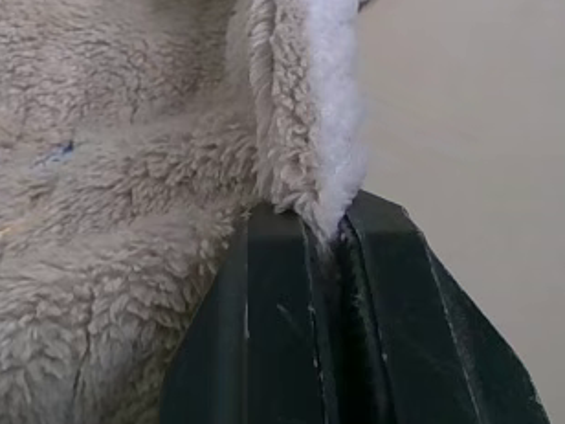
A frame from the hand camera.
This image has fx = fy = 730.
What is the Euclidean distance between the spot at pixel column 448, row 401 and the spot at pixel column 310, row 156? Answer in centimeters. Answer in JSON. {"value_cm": 3.3}
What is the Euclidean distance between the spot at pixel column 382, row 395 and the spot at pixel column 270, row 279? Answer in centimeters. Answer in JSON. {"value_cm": 1.5}
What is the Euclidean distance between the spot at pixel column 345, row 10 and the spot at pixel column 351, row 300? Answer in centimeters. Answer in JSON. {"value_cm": 4.9}
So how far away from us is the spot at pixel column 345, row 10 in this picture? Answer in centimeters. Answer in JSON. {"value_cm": 10.4}
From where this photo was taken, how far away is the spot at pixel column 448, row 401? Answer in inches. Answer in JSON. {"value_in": 2.5}
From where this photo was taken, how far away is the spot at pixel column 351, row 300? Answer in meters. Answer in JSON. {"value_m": 0.073}
